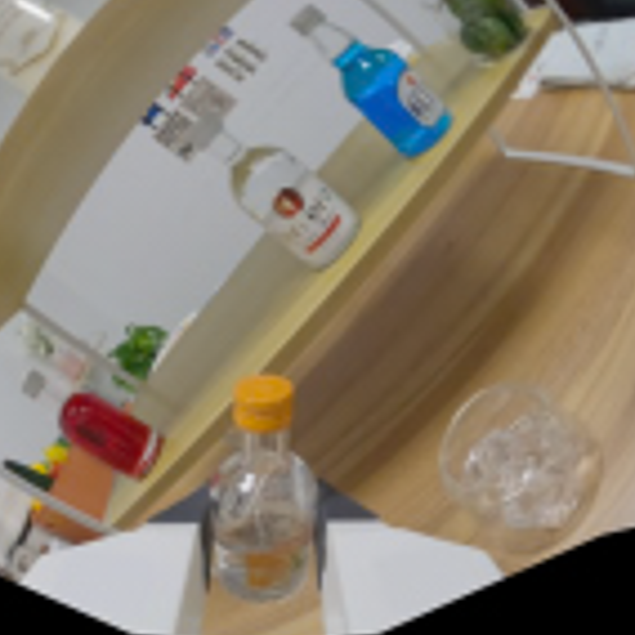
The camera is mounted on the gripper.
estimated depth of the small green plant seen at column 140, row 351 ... 1343 mm
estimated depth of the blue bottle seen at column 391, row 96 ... 171 mm
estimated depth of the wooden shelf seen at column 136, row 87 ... 217 mm
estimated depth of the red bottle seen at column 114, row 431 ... 210 mm
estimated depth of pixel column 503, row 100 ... 171 mm
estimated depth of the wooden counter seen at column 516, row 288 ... 298 mm
